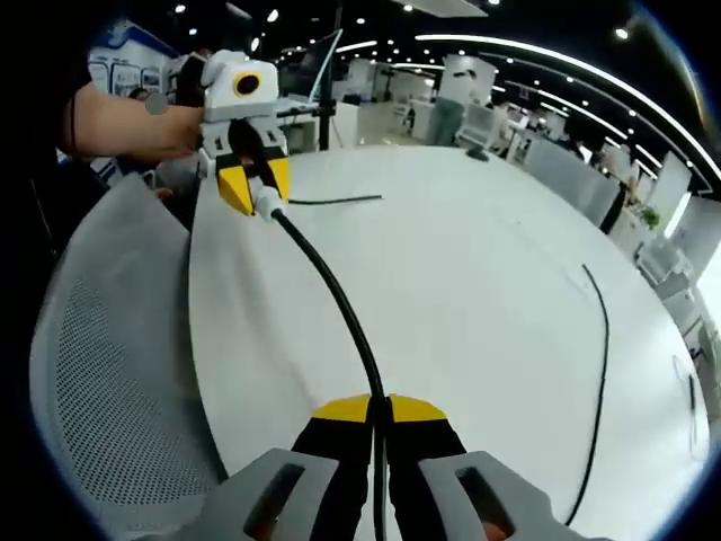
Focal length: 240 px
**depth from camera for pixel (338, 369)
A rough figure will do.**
21 centimetres.

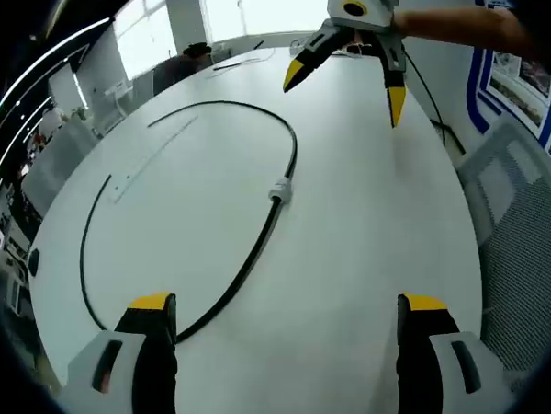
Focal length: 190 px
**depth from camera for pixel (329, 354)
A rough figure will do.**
12 centimetres.

